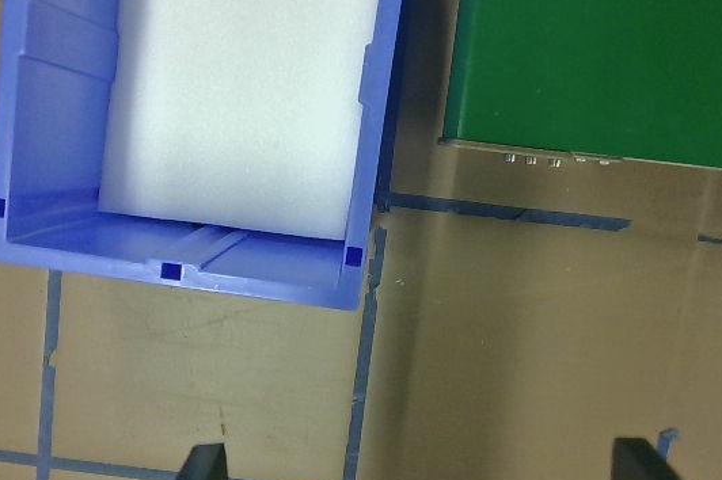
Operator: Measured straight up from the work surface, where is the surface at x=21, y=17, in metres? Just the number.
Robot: 0.137
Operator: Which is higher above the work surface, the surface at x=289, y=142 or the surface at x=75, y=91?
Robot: surface at x=75, y=91
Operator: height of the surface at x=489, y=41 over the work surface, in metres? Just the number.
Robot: 0.070
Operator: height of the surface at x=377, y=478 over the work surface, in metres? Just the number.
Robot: 0.000
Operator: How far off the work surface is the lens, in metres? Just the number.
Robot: 0.464
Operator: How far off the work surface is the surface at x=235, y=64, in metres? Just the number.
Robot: 0.031
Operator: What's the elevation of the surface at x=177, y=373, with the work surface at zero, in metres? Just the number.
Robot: 0.000
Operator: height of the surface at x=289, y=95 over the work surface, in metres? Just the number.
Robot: 0.031
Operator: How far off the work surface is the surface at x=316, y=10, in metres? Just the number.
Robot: 0.030
